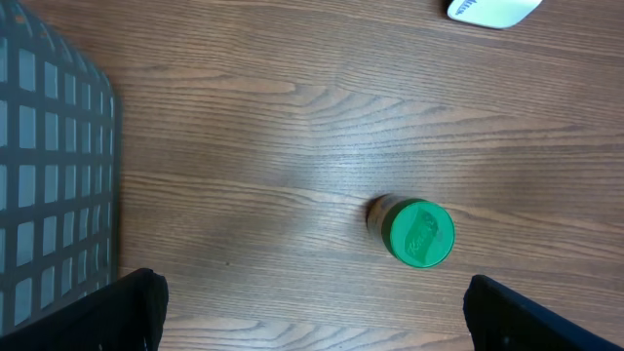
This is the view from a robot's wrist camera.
Please say whether the green lid at (423, 228) lies to the right of the robot's hand.
Options: No | Yes
Answer:
Yes
If the hand keeps moving straight where it points, how far until the fingertips are level with the green lid at (423, 228)?
Options: 0.438 m | 0.280 m | 0.179 m | 0.115 m
Answer:
0.179 m
